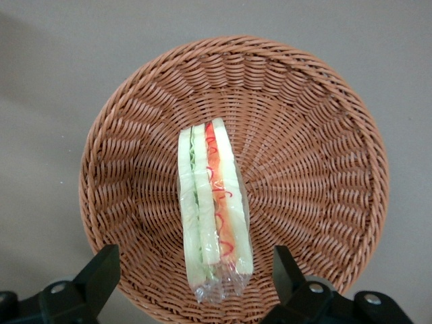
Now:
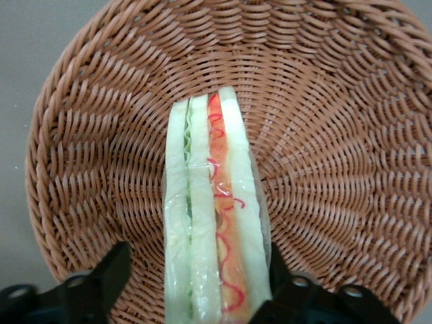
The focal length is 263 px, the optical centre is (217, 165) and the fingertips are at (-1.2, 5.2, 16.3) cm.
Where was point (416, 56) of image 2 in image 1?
[338, 95]
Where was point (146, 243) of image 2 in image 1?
[161, 235]
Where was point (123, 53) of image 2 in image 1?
[146, 98]
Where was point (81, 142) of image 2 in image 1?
[115, 160]
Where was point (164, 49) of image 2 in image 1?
[173, 94]
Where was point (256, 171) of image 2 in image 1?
[239, 173]
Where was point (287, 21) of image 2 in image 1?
[256, 73]
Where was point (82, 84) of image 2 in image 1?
[119, 121]
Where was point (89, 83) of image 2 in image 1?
[123, 119]
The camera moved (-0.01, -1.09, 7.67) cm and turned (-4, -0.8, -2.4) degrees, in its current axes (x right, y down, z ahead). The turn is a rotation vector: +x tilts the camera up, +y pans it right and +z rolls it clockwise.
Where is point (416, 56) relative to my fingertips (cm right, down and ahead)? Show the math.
In image 1: (338, 95)
Lens distortion: small
Without the rotation = (338, 95) rotated by (4, 0.8, 2.4) degrees = (348, 80)
Parallax in x = 348 - 416 = -68 px
Pixels from centre = 348 - 217 = 131 px
Depth = (focal length * move right - pixels from centre * move ahead) / parallax = (263 * (-0.01) - 131 * 7.67) / (-68) = (-2.63 - 1004.77) / (-68) = -1007.4 / (-68) = 14.8 cm
Right of the camera = (x - centre x) * depth / focal length = (416 - 217) * 14.8 / 263 = 11.2 cm
Down from the camera = (y - centre y) * depth / focal length = (56 - 165) * 14.8 / 263 = -6.1 cm
Offset = (right, down, depth) - fingertips = (11.2, -6.1, 14.8) - (-1.2, 5.2, 16.3) = (12.4, -11.3, -1.5) cm
Between the fingers? no
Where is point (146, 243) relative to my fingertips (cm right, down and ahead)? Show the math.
In image 1: (161, 235)
Lens distortion: small
Without the rotation = (161, 235) rotated by (4, 0.8, 2.4) degrees = (163, 213)
Parallax in y = 213 - 243 = -30 px
Pixels from centre = 213 - 165 = 48 px
Depth = (focal length * move down - pixels from centre * move ahead) / parallax = (263 * (-1.09) - 48 * 7.67) / (-30) = (-286.67 - 368.16) / (-30) = -654.83 / (-30) = 21.8 cm
Right of the camera = (x - centre x) * depth / focal length = (146 - 217) * 21.8 / 263 = -5.9 cm
Down from the camera = (y - centre y) * depth / focal length = (243 - 165) * 21.8 / 263 = 6.5 cm
Offset = (right, down, depth) - fingertips = (-5.9, 6.5, 21.8) - (-1.2, 5.2, 16.3) = (-4.7, 1.3, 5.5) cm
Between the fingers? no
